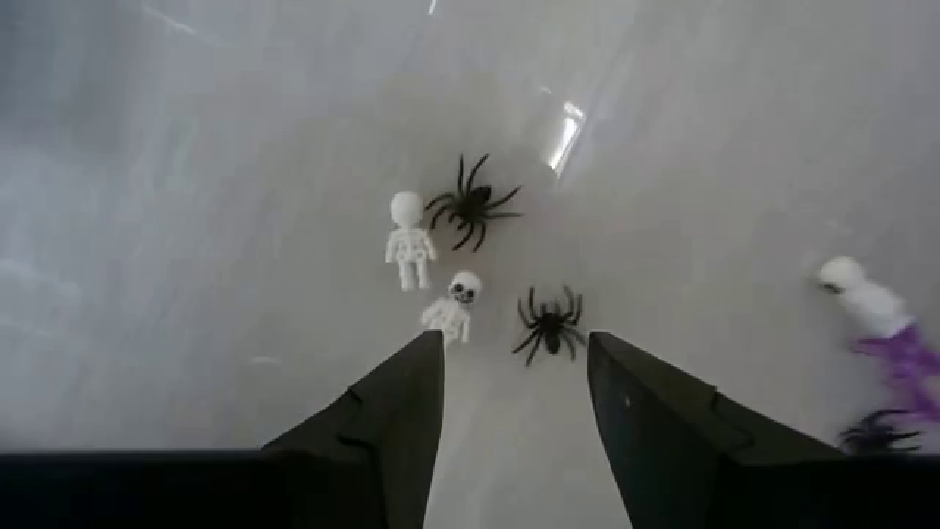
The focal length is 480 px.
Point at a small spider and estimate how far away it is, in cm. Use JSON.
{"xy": [552, 324], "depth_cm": 18.4}
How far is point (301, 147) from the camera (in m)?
0.171
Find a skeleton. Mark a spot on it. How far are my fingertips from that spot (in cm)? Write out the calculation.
Where the fingertips would meet: pixel (518, 353), depth ≈ 11.0 cm
Skeleton: pixel (409, 249), depth ≈ 17.1 cm
Forward = object depth - fingertip depth = 17.1 - 11.0 = 6.1 cm
Right of the fingertips ≈ -3.3 cm
Down from the fingertips ≈ -2.6 cm
Distance = √(forward² + right² + down²) = √(6.1² + (-3.3)² + (-2.6)²) = 7.4 cm
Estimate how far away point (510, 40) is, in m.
0.166
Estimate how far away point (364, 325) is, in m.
0.184
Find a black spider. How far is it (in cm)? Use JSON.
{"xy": [467, 204], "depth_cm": 17.5}
